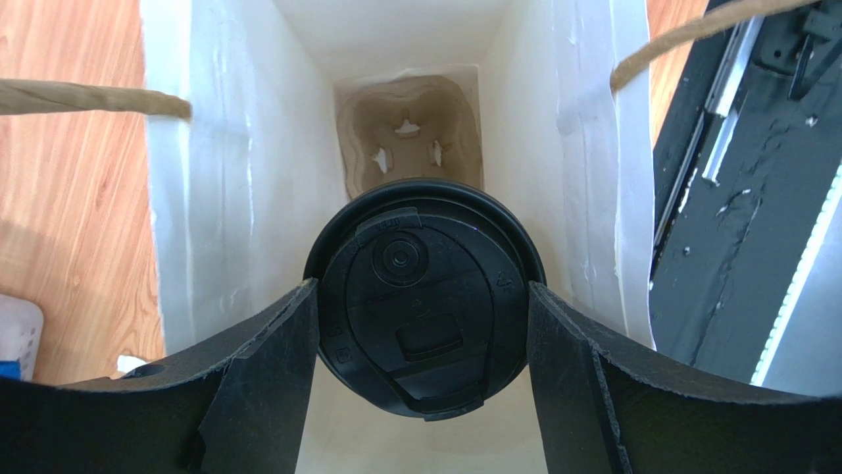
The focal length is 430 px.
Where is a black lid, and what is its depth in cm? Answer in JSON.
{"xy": [425, 261], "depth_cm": 13.7}
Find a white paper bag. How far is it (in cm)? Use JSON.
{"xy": [229, 229], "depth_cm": 14.0}
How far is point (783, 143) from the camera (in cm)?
36.5
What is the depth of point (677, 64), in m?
0.364
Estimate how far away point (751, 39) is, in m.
0.361
